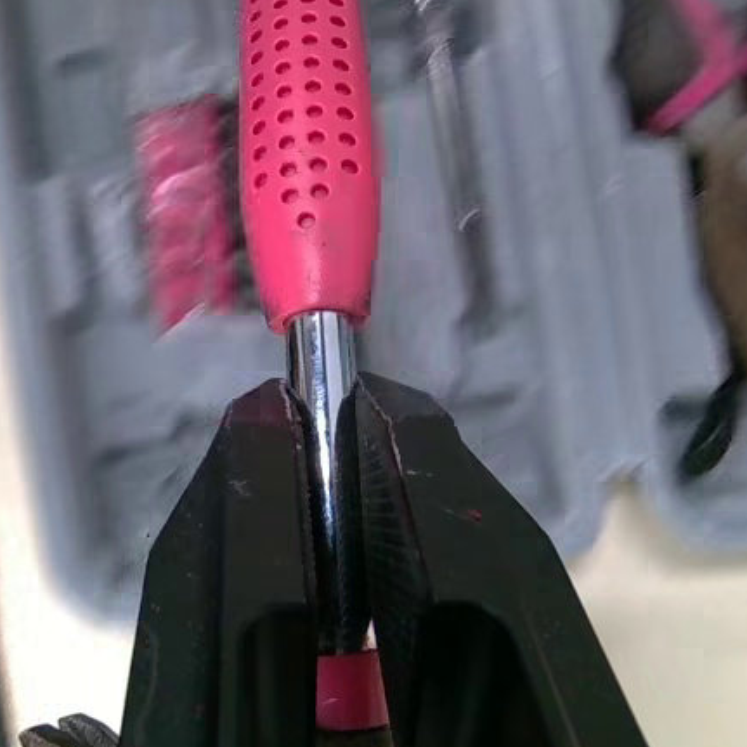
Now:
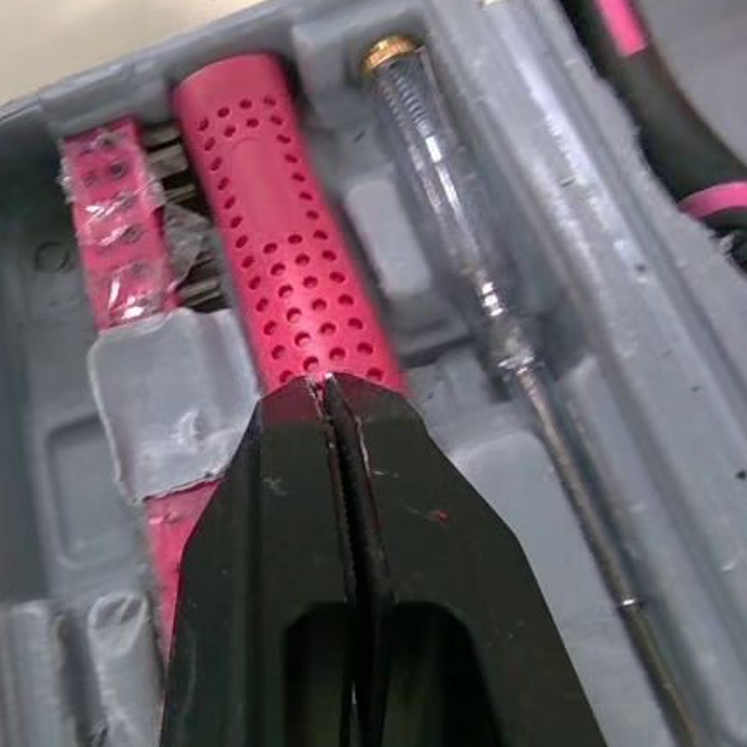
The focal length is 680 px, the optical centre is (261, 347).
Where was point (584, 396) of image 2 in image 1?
[476, 73]
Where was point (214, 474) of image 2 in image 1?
[193, 99]
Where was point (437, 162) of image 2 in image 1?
out of view
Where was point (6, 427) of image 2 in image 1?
[23, 48]
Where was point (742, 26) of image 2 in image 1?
out of view
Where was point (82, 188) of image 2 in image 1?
out of view
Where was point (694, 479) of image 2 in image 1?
[531, 140]
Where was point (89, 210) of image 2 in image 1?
out of view
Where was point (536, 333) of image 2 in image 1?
[454, 23]
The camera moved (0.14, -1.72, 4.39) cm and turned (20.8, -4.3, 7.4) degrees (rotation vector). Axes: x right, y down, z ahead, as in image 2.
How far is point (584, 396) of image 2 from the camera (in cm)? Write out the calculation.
In image 1: (476, 73)
Lens distortion: small
Corrected for the turn = (476, 73) rotated by (-20.8, 4.3, -7.4) degrees = (494, 303)
Shift in y = 303 - 396 = -93 px
Pixels from centre = 303 - 347 = -44 px
Depth = (focal length · move down - pixels from centre · move ahead) / shift = (680 · (-1.72) - (-44) · 4.39) / (-93) = (-1169.6 - (-193.16)) / (-93) = -976.44 / (-93) = 10.5 cm
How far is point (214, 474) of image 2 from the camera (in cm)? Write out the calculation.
In image 1: (193, 99)
Lens distortion: small
Corrected for the turn = (193, 99) rotated by (-20.8, 4.3, -7.4) degrees = (233, 363)
Shift in y = 363 - 474 = -111 px
Pixels from centre = 363 - 347 = 16 px
Depth = (focal length · move down - pixels from centre · move ahead) / shift = (680 · (-1.72) - 16 · 4.39) / (-111) = (-1169.6 - 70.24) / (-111) = -1239.84 / (-111) = 11.2 cm
